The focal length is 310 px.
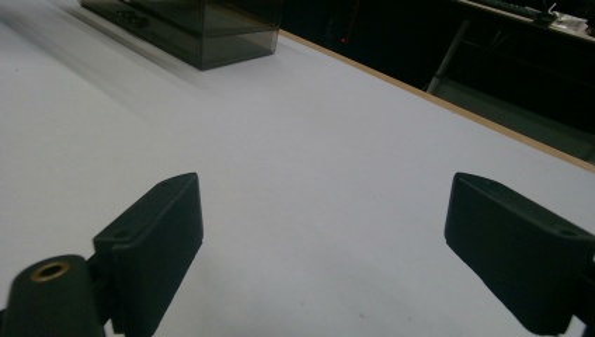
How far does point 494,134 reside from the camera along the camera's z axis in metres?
0.374

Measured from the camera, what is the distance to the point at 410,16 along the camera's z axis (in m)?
1.670

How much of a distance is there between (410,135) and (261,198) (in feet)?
0.640

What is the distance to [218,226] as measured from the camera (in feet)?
0.564

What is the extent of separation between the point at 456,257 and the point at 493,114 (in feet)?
5.307

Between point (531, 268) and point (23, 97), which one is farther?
point (23, 97)

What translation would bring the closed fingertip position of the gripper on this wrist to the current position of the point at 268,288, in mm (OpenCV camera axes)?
(-23, 52, 37)

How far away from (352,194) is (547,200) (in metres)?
0.198

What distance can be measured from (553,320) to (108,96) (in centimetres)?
29.7

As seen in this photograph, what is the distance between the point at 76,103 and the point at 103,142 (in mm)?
58

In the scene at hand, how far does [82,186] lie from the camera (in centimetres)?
17.2

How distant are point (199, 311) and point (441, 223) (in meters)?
0.170

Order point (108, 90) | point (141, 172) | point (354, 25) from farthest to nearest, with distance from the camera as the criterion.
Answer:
point (354, 25) > point (108, 90) > point (141, 172)

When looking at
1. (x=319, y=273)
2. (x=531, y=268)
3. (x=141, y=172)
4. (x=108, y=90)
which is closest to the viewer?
(x=531, y=268)

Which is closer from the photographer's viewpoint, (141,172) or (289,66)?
(141,172)

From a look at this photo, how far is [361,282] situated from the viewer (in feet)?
0.538

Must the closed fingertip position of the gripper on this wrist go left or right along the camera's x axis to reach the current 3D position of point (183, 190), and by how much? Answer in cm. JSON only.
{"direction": "left", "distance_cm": 3.9}

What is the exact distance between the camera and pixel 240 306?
13.9 cm

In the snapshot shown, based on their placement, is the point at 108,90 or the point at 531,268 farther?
the point at 108,90

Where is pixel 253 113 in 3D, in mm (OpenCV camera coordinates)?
(-41, -51, 283)

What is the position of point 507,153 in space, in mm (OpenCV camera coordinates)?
(234, -16, 337)

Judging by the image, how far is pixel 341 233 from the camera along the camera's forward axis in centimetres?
18.9

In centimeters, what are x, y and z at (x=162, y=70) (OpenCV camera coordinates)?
(-13.8, -9.9, 31.0)

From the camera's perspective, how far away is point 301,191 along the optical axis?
212 mm

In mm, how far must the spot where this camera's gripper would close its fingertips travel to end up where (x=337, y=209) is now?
97

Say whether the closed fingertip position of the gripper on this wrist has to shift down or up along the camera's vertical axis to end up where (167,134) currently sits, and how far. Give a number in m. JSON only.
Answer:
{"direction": "up", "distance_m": 0.032}

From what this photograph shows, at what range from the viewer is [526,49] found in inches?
53.79
